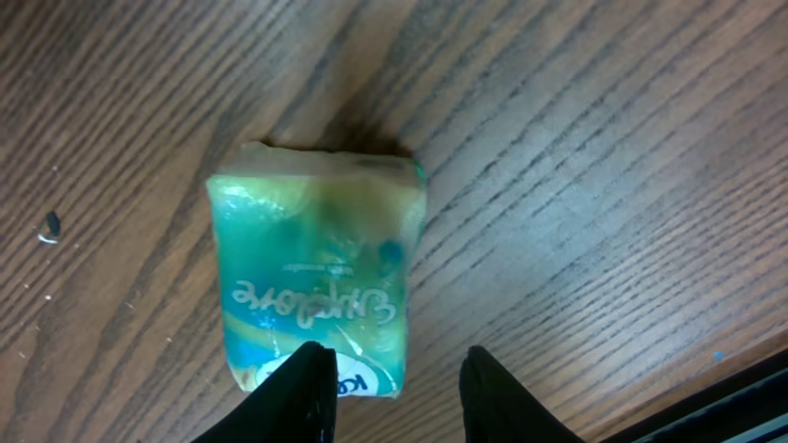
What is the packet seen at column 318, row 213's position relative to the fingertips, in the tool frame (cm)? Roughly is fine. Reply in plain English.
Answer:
Go 2 centimeters left, 3 centimeters up and 2 centimeters forward.
